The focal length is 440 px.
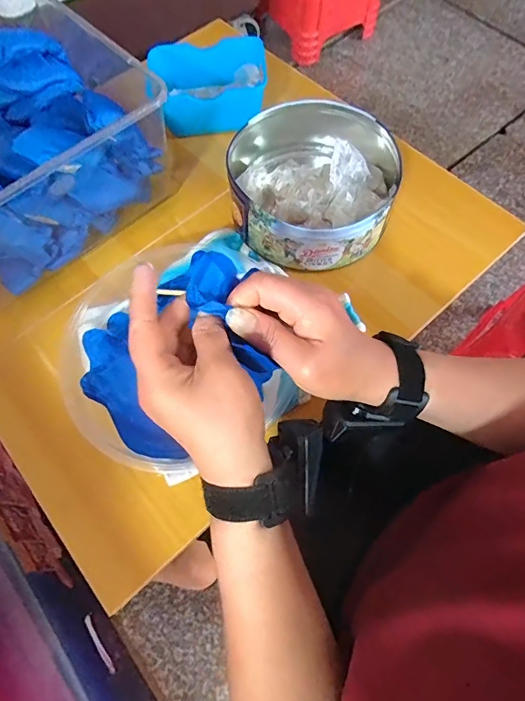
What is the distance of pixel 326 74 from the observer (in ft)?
4.25

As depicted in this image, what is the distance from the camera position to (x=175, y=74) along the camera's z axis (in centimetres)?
58.1

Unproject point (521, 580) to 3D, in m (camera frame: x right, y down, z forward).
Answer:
(0.131, 0.116, 0.220)

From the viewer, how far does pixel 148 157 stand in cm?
48.1

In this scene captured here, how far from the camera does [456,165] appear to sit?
3.656 feet

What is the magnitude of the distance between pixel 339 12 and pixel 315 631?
4.850 ft

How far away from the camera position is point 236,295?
29.7 cm

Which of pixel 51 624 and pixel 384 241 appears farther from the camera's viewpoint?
pixel 51 624

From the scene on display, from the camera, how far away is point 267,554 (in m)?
0.27

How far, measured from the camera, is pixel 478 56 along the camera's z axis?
1267 mm

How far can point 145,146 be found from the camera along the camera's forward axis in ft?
1.56

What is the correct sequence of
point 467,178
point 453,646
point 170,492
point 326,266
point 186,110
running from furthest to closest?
1. point 467,178
2. point 186,110
3. point 326,266
4. point 170,492
5. point 453,646

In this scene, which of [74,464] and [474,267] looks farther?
[474,267]

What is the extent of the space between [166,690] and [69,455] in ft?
1.87

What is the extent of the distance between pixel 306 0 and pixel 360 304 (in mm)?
1109

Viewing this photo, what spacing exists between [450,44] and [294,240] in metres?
1.23

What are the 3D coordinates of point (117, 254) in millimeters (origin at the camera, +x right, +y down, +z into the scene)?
(-173, -114, 518)

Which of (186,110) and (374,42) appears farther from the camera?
(374,42)

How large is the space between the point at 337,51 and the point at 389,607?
149.0cm

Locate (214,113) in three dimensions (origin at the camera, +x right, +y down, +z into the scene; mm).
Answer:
(-61, -305, 561)

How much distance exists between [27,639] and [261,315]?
53.4 centimetres

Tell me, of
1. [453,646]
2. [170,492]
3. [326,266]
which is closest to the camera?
[453,646]

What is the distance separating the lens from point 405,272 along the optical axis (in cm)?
49.7
